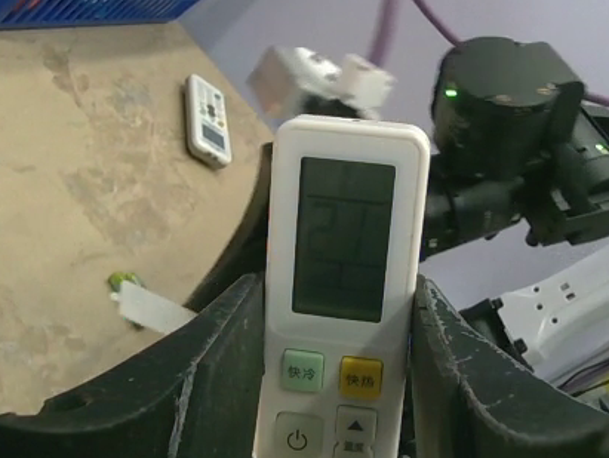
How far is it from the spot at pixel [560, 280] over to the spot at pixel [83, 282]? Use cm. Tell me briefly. Close to 39.9 cm.
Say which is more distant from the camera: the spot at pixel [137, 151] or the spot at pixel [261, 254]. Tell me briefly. The spot at pixel [137, 151] is further.
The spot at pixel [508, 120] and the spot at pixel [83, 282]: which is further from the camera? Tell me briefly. Probably the spot at pixel [83, 282].
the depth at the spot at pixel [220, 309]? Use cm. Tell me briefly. Maybe 11.9 cm.
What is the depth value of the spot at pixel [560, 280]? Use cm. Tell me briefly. Approximately 51.5 cm.
